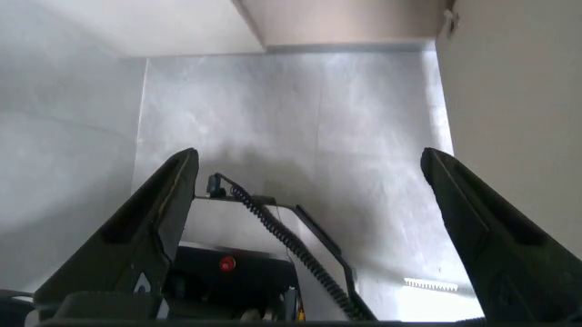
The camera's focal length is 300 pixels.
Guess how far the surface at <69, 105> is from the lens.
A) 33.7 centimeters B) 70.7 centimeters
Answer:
B
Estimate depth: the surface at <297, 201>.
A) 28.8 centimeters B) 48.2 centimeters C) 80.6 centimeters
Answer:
C
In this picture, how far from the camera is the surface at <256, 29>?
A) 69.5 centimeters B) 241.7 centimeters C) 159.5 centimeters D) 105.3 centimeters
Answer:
A
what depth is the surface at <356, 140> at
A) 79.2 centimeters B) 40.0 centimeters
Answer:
A
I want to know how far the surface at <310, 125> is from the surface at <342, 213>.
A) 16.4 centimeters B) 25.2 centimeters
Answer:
B
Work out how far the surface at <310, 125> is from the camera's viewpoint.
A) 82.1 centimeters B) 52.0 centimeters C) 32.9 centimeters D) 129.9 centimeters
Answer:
A
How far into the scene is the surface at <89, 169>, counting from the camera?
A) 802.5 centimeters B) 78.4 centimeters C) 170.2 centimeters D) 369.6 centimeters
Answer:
B
